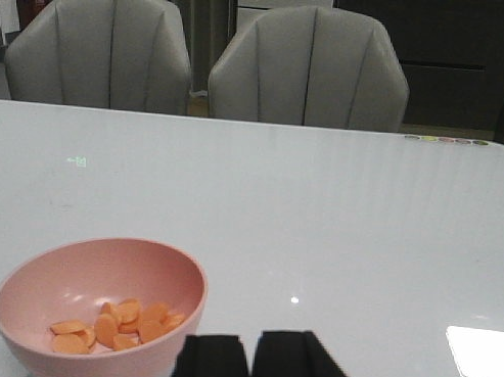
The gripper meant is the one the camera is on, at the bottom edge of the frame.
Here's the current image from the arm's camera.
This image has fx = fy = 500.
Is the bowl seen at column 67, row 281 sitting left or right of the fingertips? Left.
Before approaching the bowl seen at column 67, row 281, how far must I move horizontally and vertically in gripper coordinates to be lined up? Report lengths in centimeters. Left by 13.2 centimeters and down by 9.4 centimeters.
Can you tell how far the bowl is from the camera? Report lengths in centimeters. 37.6 centimeters.
